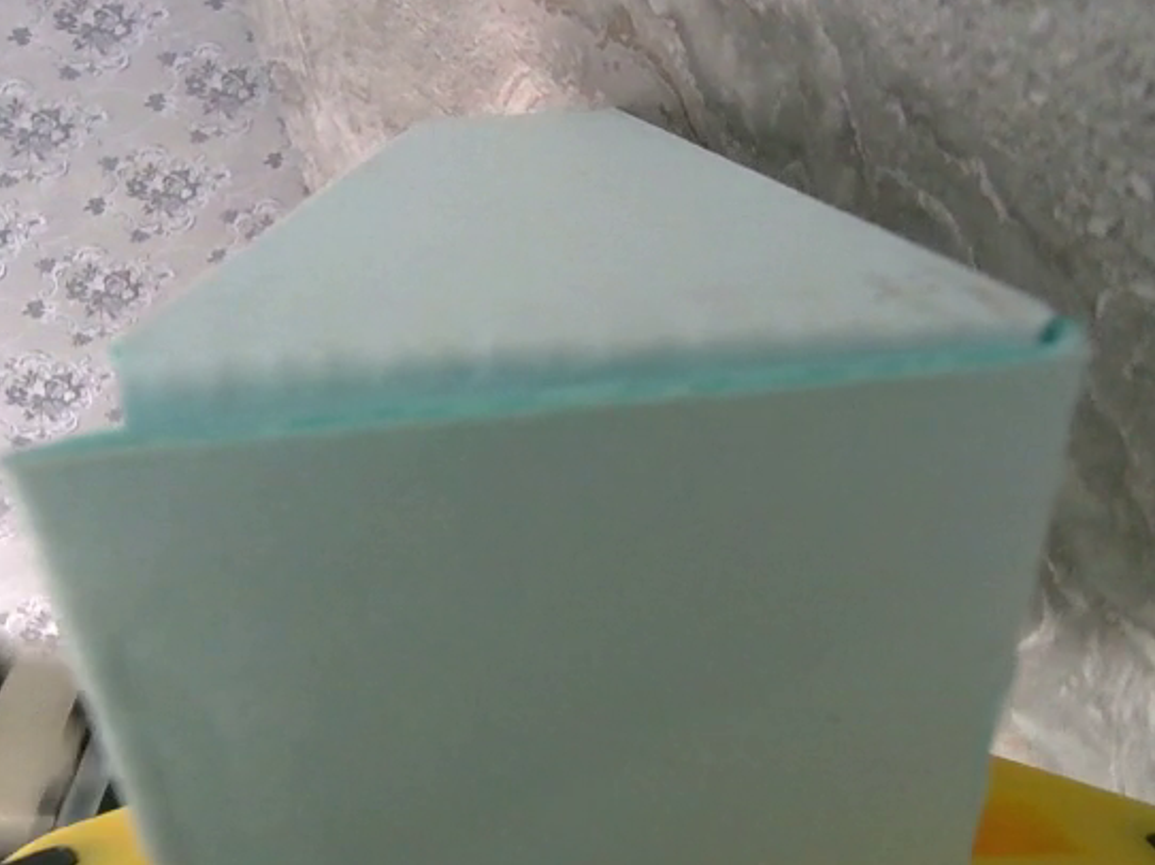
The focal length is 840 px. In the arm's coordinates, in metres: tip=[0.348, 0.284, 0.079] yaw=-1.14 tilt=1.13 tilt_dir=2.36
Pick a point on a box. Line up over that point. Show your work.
Box: at (552, 627)
Where the gripper would land: (1019, 540)
Offset right in the image ≈ 0.012 m (as if seen from straight overhead; perspective puts the point's pixel left of the landing spot)
Offset up in the image ≈ 0.048 m (as if seen from straight overhead; perspective puts the point's pixel below the landing spot)
Image right, in the arm's axes = (cos(yaw), sin(yaw)) = (cos(-1.14), sin(-1.14)) = (0.418, -0.909)
Image up, in the arm's axes = (-sin(yaw), cos(yaw)) = (0.909, 0.418)
Move = offset right × image right + offset up × image up = 0.012 × (0.418, -0.909) + 0.048 × (0.909, 0.418) = (0.049, 0.009) m
Target = tip + move = (0.348, 0.284) + (0.049, 0.009) = (0.397, 0.293) m
Length of the move = √(0.049² + 0.009²) = 0.050 m
Lined up before moving (within 0.02 m)? 0.050 ≥ 0.02, so no
